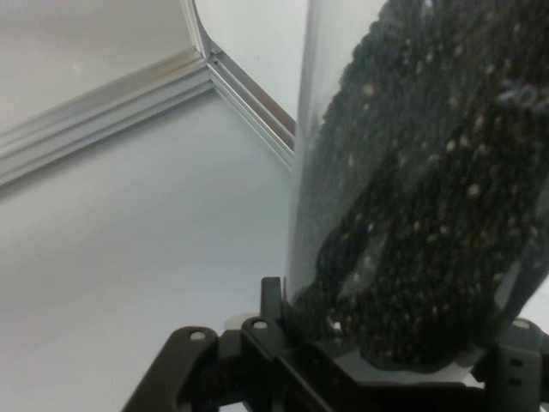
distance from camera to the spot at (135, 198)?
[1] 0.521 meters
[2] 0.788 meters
2
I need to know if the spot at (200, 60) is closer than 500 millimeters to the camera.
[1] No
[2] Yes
1
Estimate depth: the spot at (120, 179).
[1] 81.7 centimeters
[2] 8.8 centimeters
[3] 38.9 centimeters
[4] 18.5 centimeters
1
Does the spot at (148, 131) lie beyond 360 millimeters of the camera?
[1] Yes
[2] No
1
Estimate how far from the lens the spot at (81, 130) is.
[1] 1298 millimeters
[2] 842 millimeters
2
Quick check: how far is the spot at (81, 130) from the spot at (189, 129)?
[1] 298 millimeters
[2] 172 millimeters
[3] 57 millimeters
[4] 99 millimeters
2
